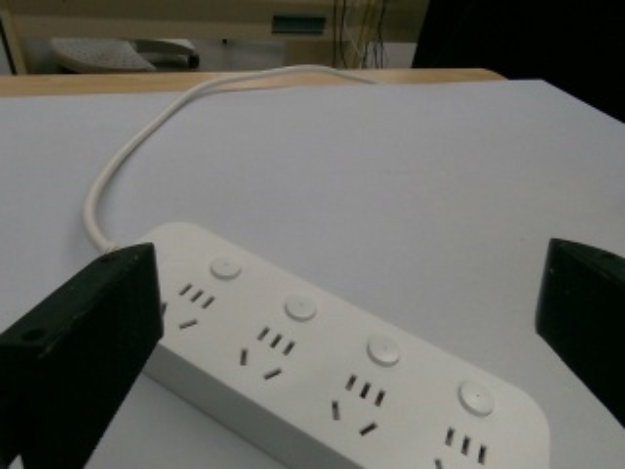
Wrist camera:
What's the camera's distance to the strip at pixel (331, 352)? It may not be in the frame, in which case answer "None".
18.0cm or so.
